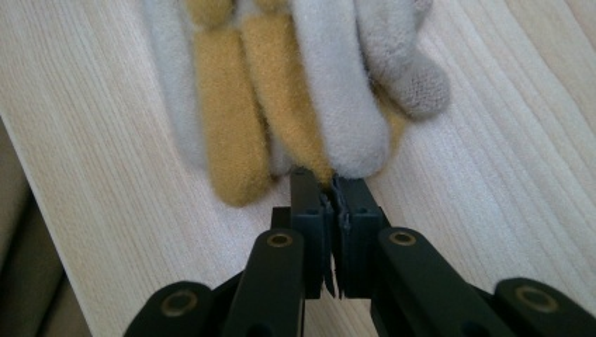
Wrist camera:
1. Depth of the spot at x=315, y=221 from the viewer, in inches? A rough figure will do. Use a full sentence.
The spot at x=315, y=221 sits 3 in from the camera.
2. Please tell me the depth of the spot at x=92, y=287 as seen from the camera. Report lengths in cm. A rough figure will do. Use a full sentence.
The camera is separated from the spot at x=92, y=287 by 13 cm.
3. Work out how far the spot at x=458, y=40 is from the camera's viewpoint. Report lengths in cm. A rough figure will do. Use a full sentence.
In camera coordinates, the spot at x=458, y=40 has a depth of 12 cm.
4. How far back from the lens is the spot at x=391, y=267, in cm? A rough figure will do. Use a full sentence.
In camera coordinates, the spot at x=391, y=267 has a depth of 6 cm.
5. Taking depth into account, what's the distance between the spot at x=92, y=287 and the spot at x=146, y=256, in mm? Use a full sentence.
The spot at x=92, y=287 and the spot at x=146, y=256 sit about 28 mm from each other.
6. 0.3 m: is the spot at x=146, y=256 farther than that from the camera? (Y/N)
N
